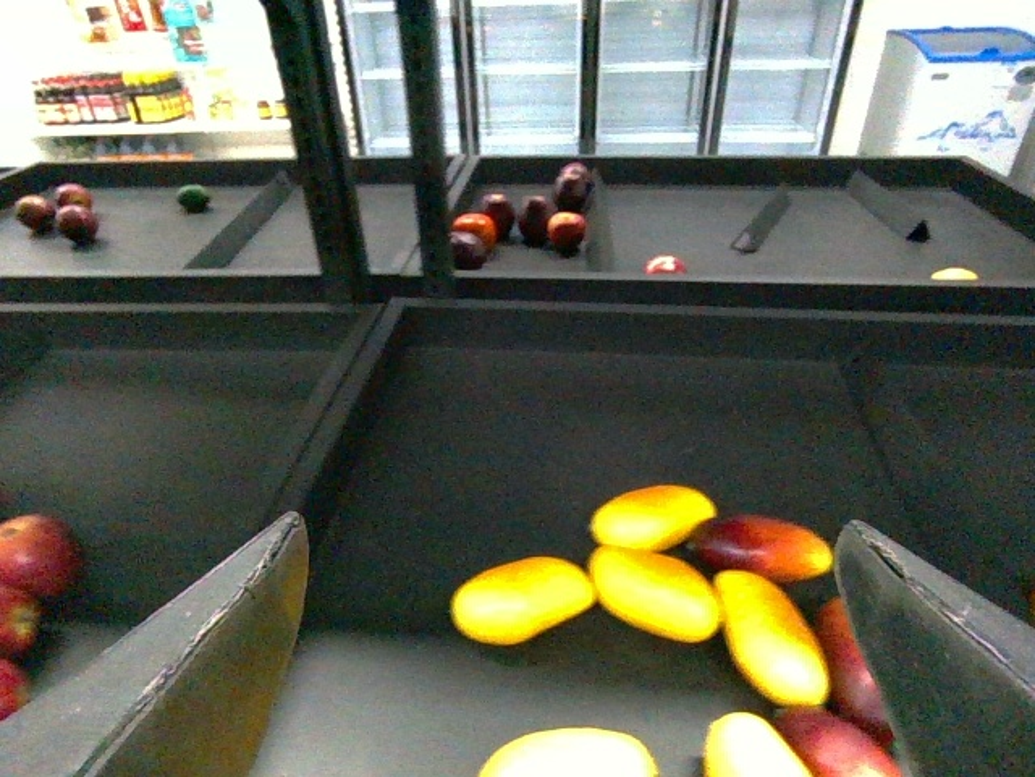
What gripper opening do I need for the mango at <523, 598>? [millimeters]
65mm

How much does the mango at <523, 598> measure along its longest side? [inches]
4.7in

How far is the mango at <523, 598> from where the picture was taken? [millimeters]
534mm

